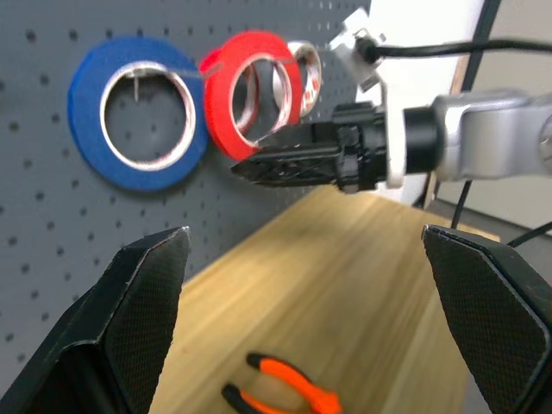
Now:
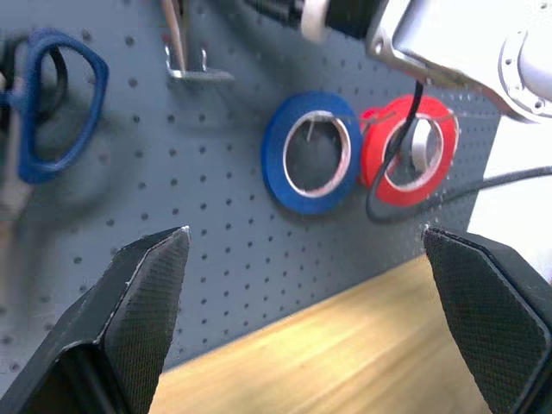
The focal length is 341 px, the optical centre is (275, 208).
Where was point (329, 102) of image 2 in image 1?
[152, 49]
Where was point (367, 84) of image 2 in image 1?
[202, 19]
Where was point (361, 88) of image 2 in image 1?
[195, 26]
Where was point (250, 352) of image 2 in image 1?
hidden
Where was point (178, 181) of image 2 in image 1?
out of view
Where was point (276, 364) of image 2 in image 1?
hidden
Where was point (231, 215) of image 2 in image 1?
[50, 211]
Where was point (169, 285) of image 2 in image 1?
on the gripper
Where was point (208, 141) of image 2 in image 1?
out of view
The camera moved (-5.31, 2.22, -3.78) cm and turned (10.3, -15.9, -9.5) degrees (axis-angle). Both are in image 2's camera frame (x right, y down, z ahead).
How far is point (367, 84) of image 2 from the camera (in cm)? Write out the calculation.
Same point in image 1: (202, 19)
Lens distortion: small
Corrected for the turn = (202, 19) rotated by (-10.3, 15.9, 9.5) degrees = (324, 93)
Shift in x = 324 - 367 = -43 px
Pixels from centre = 324 - 275 = 49 px
Depth = (focal length * move right - pixels from centre * move ahead) / shift = (341 * (-5.31) - 49 * (-3.78)) / (-43) = (-1810.71 - (-185.22)) / (-43) = -1625.49 / (-43) = 37.8 cm
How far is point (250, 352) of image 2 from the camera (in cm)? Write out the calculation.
Same point in image 1: hidden, so can't triangulate
Estimated depth: about 35.5 cm
